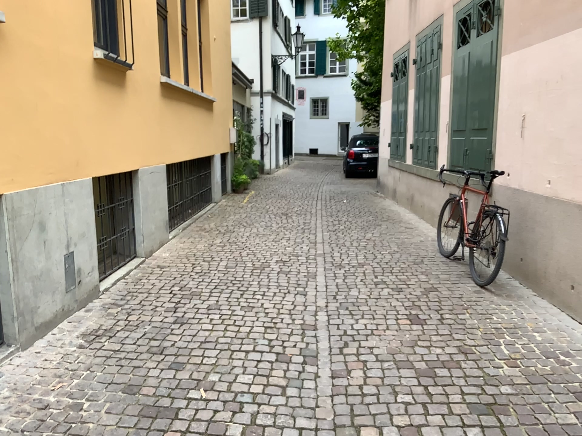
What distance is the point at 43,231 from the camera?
3410 millimetres

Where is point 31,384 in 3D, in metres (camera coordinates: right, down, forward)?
(-1.45, 0.95, 2.79)

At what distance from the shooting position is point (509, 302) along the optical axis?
410cm

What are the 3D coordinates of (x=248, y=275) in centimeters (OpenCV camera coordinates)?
(-39, 58, 500)

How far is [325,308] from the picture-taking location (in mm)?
4094

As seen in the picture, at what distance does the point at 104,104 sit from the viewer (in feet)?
14.4

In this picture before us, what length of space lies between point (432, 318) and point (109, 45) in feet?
11.9

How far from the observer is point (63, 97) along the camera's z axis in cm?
366

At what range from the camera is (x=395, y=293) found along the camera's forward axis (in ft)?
14.6

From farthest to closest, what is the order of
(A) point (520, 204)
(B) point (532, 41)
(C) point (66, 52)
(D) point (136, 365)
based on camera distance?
(A) point (520, 204)
(B) point (532, 41)
(C) point (66, 52)
(D) point (136, 365)

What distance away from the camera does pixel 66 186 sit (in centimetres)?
372

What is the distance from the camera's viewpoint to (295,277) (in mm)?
4953

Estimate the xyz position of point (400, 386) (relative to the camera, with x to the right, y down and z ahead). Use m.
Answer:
(0.66, 0.98, 2.84)

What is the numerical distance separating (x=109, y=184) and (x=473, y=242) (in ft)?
11.6

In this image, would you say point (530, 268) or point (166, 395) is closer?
point (166, 395)

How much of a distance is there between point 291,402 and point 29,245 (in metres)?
2.01

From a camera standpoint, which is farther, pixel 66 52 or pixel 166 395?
pixel 66 52

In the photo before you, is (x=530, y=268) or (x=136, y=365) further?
(x=530, y=268)

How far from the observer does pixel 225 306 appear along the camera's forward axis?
4.11 meters

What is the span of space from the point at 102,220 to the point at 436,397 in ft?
10.5

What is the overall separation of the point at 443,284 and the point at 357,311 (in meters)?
1.12

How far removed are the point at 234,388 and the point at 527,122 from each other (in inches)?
136

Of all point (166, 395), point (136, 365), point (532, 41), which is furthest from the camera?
point (532, 41)
